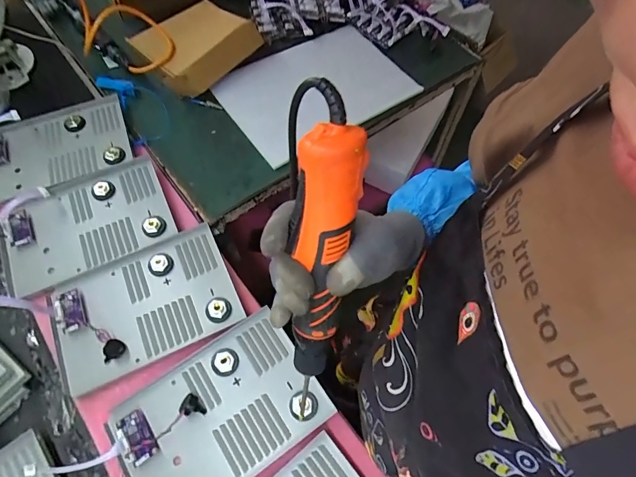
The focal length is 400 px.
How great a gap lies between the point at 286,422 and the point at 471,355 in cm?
37.7

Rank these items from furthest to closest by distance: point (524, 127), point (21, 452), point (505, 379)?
1. point (21, 452)
2. point (524, 127)
3. point (505, 379)

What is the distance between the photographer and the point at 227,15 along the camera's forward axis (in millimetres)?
796

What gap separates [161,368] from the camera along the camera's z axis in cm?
57.0

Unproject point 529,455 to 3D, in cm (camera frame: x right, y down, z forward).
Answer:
(10.8, 11.2, 20.4)

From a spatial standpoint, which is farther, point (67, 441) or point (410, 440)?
point (67, 441)

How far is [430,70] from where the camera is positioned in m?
1.044

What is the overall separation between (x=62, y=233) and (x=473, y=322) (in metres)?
0.643

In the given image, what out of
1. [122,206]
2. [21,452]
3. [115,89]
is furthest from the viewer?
[115,89]

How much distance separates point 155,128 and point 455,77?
2.242 feet

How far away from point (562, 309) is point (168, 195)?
2.122 ft

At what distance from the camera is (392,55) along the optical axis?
100.6 cm

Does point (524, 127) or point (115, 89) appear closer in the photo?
point (524, 127)

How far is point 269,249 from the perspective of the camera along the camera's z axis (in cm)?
28.4

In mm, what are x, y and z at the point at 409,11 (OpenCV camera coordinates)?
(231, -569, 997)

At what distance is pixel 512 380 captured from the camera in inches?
8.22

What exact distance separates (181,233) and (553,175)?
1.830 feet

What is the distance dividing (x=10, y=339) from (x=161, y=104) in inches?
18.02

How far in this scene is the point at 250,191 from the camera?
0.730 meters

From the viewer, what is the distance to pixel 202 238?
65.0cm

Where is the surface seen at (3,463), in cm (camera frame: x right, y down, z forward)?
(-38.6, 27.7, 48.8)

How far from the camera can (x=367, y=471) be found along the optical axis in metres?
0.518

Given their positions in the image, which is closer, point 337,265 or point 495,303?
point 495,303
